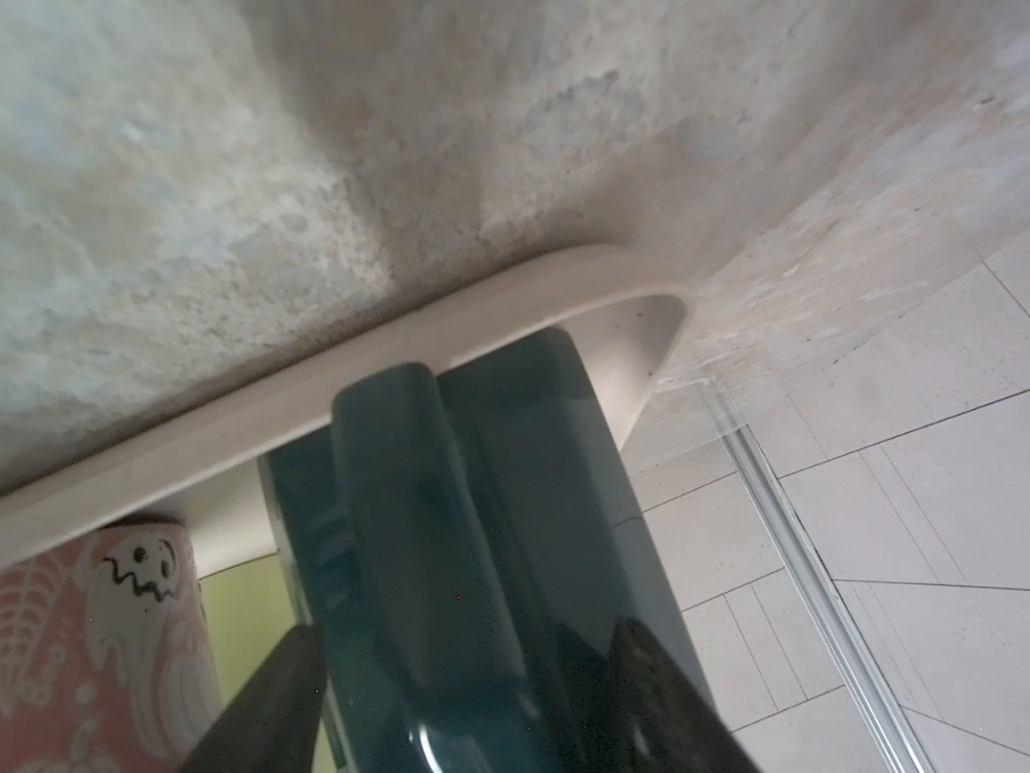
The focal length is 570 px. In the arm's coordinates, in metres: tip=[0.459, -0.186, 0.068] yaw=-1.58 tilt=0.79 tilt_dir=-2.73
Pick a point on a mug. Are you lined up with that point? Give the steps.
Mug: pixel (41, 690)
Going straight down, the gripper lands at: (355, 347)
Gap right in the image ≈ -0.079 m
Gap up in the image ≈ -0.024 m
Image right, in the arm's axes = (cos(yaw), sin(yaw)) = (cos(-1.58), sin(-1.58)) = (-0.009, -1.000)
Image up, in the arm's axes = (-sin(yaw), cos(yaw)) = (1.000, -0.009)
Move = gap right × image right + gap up × image up = -0.079 × (-0.009, -1.000) + (-0.024) × (1.000, -0.009) = (-0.023, 0.079) m
Target = tip + move = (0.459, -0.186) + (-0.023, 0.079) = (0.436, -0.107) m
Distance to move = √((-0.023)² + 0.079²) = 0.082 m
Lined up (within 0.02 m)? 0.082 ≥ 0.02, so no
